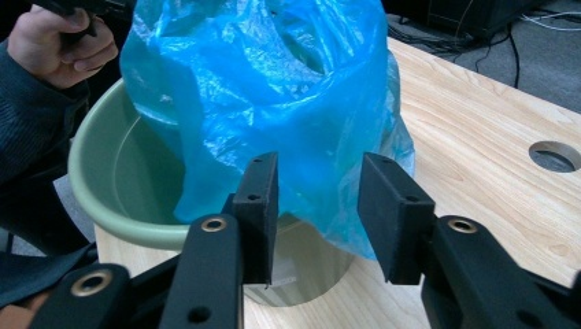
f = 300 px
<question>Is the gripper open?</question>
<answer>Yes, its two fingers are apart.</answer>
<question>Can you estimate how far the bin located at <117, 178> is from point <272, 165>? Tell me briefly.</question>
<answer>The straight-line distance between point <272, 165> and the bin located at <117, 178> is 19.1 centimeters.</answer>
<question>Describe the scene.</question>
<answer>A black two-fingered gripper reaches toward a translucent blue plastic bag at a pale green bin. The bin stands on a light wood-grain table with a round hole in it. At the left, a person's hand holds something dark, and cables lie on the grey floor behind.</answer>
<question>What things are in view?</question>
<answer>Blue plastic bag, green bin, wooden table, gripper fingers, a person's hand, cables</answer>
